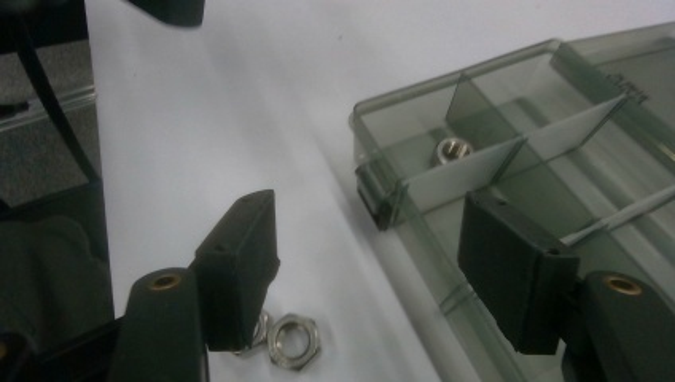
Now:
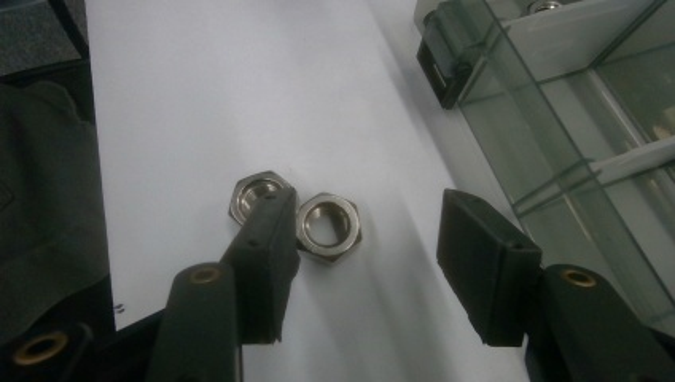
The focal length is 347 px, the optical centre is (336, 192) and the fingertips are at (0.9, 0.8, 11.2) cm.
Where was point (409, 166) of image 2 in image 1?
[358, 280]
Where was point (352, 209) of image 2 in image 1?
[311, 325]
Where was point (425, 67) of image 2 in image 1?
[363, 199]
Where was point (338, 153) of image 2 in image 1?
[301, 277]
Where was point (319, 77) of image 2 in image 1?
[284, 213]
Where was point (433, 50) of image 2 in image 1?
[364, 193]
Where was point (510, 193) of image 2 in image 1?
[436, 296]
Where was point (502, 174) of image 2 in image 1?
[427, 282]
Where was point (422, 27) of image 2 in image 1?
[355, 176]
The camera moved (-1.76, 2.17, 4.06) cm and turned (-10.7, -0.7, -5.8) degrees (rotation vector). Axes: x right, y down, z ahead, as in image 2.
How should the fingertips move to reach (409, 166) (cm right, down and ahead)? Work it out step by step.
Same point in image 1: (358, 280)
Lens distortion: small
Corrected for the turn = (358, 280) rotated by (10.7, 0.7, 5.8) degrees = (356, 215)
Disparity in x = 356 − 409 = -53 px
Pixels from centre = 356 − 336 = 20 px
Depth = (focal length × move right − pixels from centre × move ahead) ÷ disparity = (347 × (-1.76) − 20 × 4.06) ÷ (-53) = (-610.72 − 81.2) ÷ (-53) = -691.92 ÷ (-53) = 13.1 cm
Right of the camera = (x − centre x) × depth ÷ focal length = (409 − 336) × 13.1 ÷ 347 = 2.8 cm
Down from the camera = (y − centre y) × depth ÷ focal length = (166 − 192) × 13.1 ÷ 347 = -1.0 cm
From the fingertips = (right, down, depth) − fingertips = (2.8, -1.0, 13.1) − (0.9, 0.8, 11.2) = (1.9, -1.8, 1.9) cm
Between the fingers? no
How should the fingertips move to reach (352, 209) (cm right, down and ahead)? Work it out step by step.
Same point in image 1: (311, 325)
Lens distortion: small
Corrected for the turn = (311, 325) rotated by (10.7, 0.7, 5.8) degrees = (307, 252)
Disparity in x = 307 − 352 = -45 px
Pixels from centre = 307 − 336 = -29 px
Depth = (focal length × move right − pixels from centre × move ahead) ÷ disparity = (347 × (-1.76) − (-29) × 4.06) ÷ (-45) = (-610.72 − (-117.74)) ÷ (-45) = -492.98 ÷ (-45) = 11.0 cm
Right of the camera = (x − centre x) × depth ÷ focal length = (352 − 336) × 11.0 ÷ 347 = 0.5 cm
Down from the camera = (y − centre y) × depth ÷ focal length = (209 − 192) × 11.0 ÷ 347 = 0.5 cm
From the fingertips = (right, down, depth) − fingertips = (0.5, 0.5, 11.0) − (0.9, 0.8, 11.2) = (-0.4, -0.3, -0.2) cm
Between the fingers? yes
